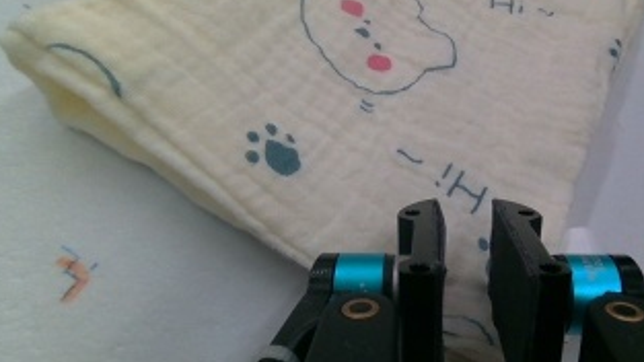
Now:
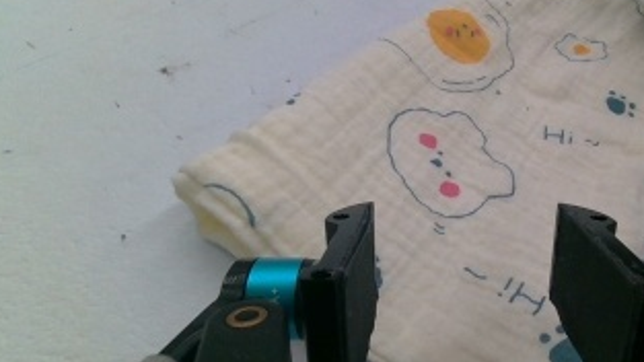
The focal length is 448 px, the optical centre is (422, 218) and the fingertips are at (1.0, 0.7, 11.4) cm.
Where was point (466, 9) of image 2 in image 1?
out of view
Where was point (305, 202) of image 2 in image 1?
[193, 68]
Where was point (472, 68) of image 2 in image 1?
out of view
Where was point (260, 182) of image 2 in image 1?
[127, 42]
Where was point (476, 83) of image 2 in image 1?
out of view
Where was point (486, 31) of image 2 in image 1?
out of view
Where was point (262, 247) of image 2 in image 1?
[135, 124]
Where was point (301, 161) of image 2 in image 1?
[184, 19]
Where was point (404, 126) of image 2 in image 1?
out of view
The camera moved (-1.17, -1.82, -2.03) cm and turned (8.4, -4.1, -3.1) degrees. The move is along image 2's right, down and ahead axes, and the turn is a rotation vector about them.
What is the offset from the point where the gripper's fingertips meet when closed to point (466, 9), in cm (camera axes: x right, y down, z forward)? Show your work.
Same point in image 1: out of view, so can't triangulate
Depth ≈ 23.3 cm
Right of the camera = (x − centre x) × depth / focal length = (466 − 422) × 23.3 / 448 = 2.3 cm
Down from the camera = (y − centre y) × depth / focal length = (9 − 218) × 23.3 / 448 = -10.9 cm
Offset = (right, down, depth) − fingertips = (2.3, -10.9, 23.3) − (1.0, 0.7, 11.4) = (1.3, -11.6, 11.9) cm
Would closing now pinch that exact spot? no
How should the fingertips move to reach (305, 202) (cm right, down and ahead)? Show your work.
Same point in image 1: (193, 68)
Lens distortion: small
With the camera's turn undone = (193, 68) rotated by (-8.4, 4.1, 3.1) degrees = (246, 131)
Shift in y = 131 − 202 = -71 px
Pixels from centre = 131 − 218 = -87 px
Depth = (focal length × move down − pixels from centre × move ahead) / shift = (448 × (-1.82) − (-87) × (-2.03)) / (-71) = (-815.36 − 176.61) / (-71) = -991.97 / (-71) = 14.0 cm
Right of the camera = (x − centre x) × depth / focal length = (305 − 422) × 14.0 / 448 = -3.7 cm
Down from the camera = (y − centre y) × depth / focal length = (202 − 218) × 14.0 / 448 = -0.5 cm
Offset = (right, down, depth) − fingertips = (-3.7, -0.5, 14.0) − (1.0, 0.7, 11.4) = (-4.7, -1.2, 2.6) cm
Would closing now pinch that exact spot? no
